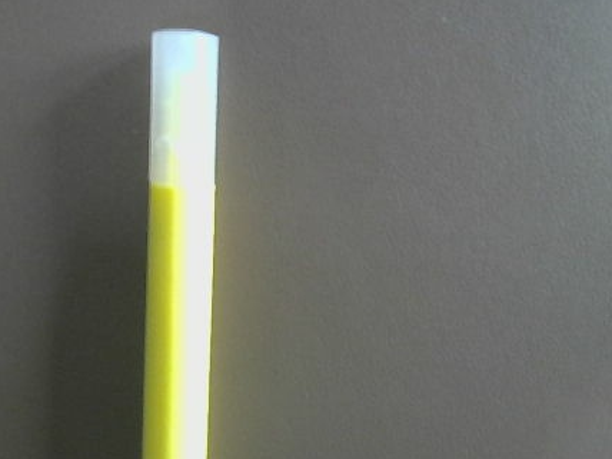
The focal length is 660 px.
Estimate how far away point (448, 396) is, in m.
0.174
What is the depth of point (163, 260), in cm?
15.4
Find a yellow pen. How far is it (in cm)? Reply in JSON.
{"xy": [185, 56], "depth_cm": 15.2}
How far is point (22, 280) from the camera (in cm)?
16.5
